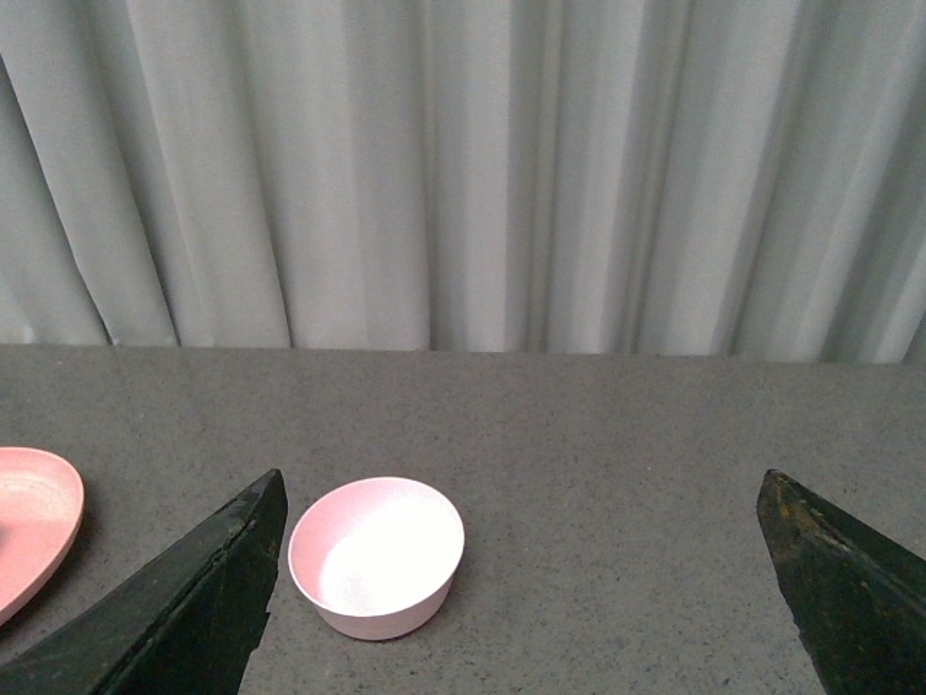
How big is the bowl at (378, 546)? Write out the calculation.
Actual size ≈ 12.3 cm
Edge pixels: (319, 613), (439, 493)
Apparent size = √((439 − 319)² + (613 − 493)²) = 170 px
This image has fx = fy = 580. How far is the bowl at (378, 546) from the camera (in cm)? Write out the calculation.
Distance from the camera = focal length × actual size ÷ apparent size = 580 × 12.3 ÷ 170 = 42.0 cm
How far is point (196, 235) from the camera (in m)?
0.629
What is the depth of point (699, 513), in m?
0.482
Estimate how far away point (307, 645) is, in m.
0.386
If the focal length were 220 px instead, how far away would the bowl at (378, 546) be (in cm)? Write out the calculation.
Distance from the camera = focal length × actual size ÷ apparent size = 220 × 12.3 ÷ 170 = 15.9 cm
